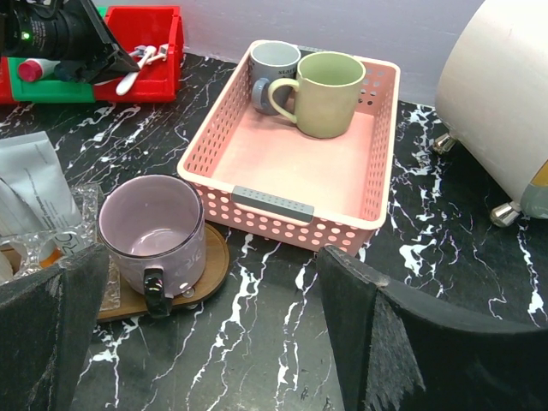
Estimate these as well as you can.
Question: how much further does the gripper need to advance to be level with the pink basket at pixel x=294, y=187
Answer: approx. 24 cm

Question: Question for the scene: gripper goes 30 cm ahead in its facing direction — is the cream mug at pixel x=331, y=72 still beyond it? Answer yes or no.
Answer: yes

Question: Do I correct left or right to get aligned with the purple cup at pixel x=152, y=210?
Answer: left

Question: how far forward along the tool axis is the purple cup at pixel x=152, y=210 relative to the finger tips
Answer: approx. 15 cm

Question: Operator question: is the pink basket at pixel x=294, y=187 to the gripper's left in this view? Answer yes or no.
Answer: no

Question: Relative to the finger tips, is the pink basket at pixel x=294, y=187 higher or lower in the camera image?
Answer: higher

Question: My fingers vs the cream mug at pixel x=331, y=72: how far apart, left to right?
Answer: 15 cm to the right

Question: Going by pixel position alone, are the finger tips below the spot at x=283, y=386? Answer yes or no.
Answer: no

